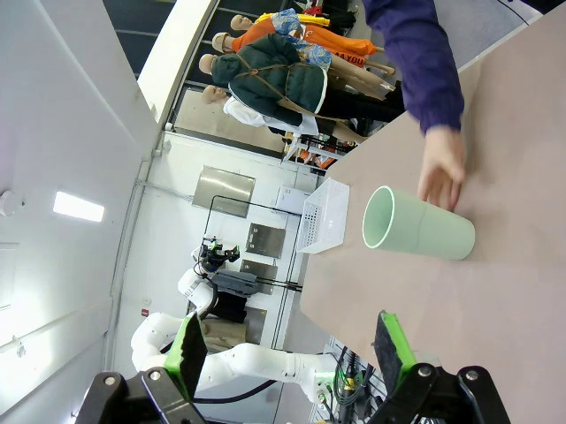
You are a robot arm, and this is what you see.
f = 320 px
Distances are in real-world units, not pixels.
Operator: The point at column 476, row 391 is how far from the point at column 409, row 220? Answer in a sentence.
Robot: It's about 33 cm.
Operator: Estimate the distance between the camera and the point at column 473, row 52. Answer in a sentence.
Robot: The camera is 161 cm from the point at column 473, row 52.
Operator: What distance separates the point at column 409, row 220 from the camera? Tell me briefly.
Robot: 39 cm or so.
Operator: is the point at column 222, row 120 closer than 200 cm to the camera
Robot: no
Operator: Roughly how far is the point at column 473, row 52 from the point at column 188, row 93 in the actual scene? Tell me briefly.
Robot: Estimated: 386 cm.
Operator: What depth would a depth sensor at the camera report for the point at column 476, row 391? Tell me briefly.
Robot: Estimated at 8 cm.
Operator: Is the point at column 261, row 337 more in the foreground than the point at column 440, row 67?
Robot: no
Operator: is the point at column 188, row 93 further away than 660 cm from cam
Robot: no
